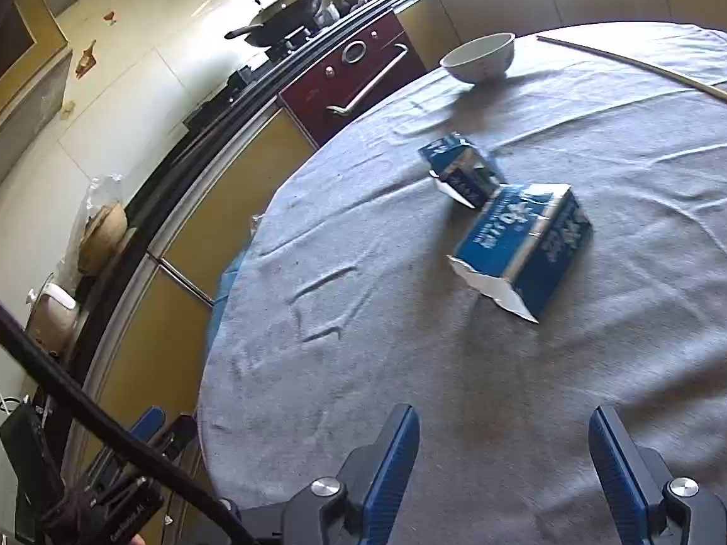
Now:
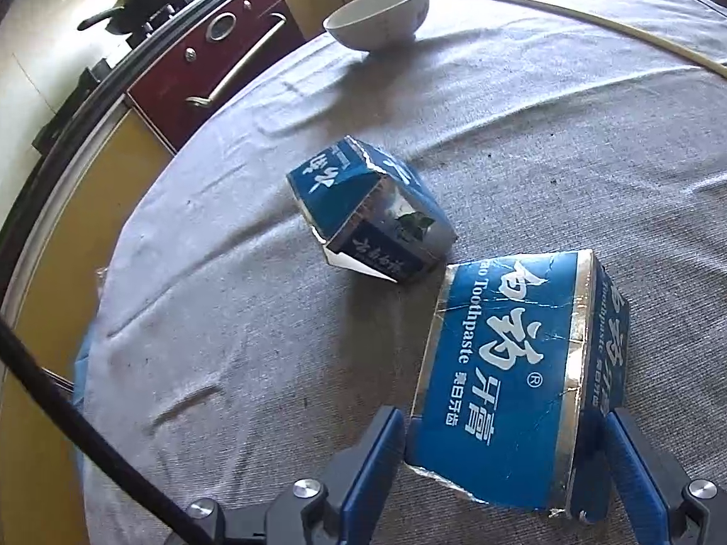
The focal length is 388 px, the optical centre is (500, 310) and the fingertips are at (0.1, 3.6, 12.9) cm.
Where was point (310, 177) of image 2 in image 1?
[431, 150]
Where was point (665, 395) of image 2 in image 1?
[604, 259]
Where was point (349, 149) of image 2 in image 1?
[454, 137]
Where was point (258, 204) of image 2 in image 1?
[393, 174]
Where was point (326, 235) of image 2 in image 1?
[438, 172]
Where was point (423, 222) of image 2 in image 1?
[488, 174]
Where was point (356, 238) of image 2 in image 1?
[453, 176]
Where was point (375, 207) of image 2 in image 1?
[464, 161]
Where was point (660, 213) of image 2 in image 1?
[627, 174]
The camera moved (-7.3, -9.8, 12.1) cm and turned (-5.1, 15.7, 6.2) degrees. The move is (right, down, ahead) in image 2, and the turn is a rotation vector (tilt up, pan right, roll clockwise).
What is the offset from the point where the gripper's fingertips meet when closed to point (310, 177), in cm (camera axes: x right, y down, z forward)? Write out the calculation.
Same point in image 1: (431, 150)
Lens distortion: too large to triangulate
Estimated depth ≈ 16.6 cm
Right of the camera ≈ -9.3 cm
Down from the camera ≈ -6.6 cm
Offset = (right, down, depth) − fingertips = (-9.3, -6.6, 16.6) − (0.1, 3.6, 12.9) = (-9.4, -10.2, 3.7) cm
Between the fingers? no
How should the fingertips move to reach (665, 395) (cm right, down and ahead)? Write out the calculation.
Same point in image 1: (604, 259)
Lens distortion: large, but it has little effect on this depth
Corrected for the turn = (604, 259) rotated by (5.1, -15.7, -6.2) degrees = (488, 220)
Disparity in x = 488 − 665 = -177 px
Pixels from centre = 488 − 500 = -12 px
Depth = (focal length × move right − pixels from centre × move ahead) ÷ disparity = (388 × (-7.3) − (-12) × 12.1) ÷ (-177) = (-2832.4 − (-145.2)) ÷ (-177) = -2687.2 ÷ (-177) = 15.2 cm
Right of the camera ≈ 7.0 cm
Down from the camera ≈ 3.6 cm
Offset = (right, down, depth) − fingertips = (7.0, 3.6, 15.2) − (0.1, 3.6, 12.9) = (6.9, 0.0, 2.3) cm
Between the fingers? no
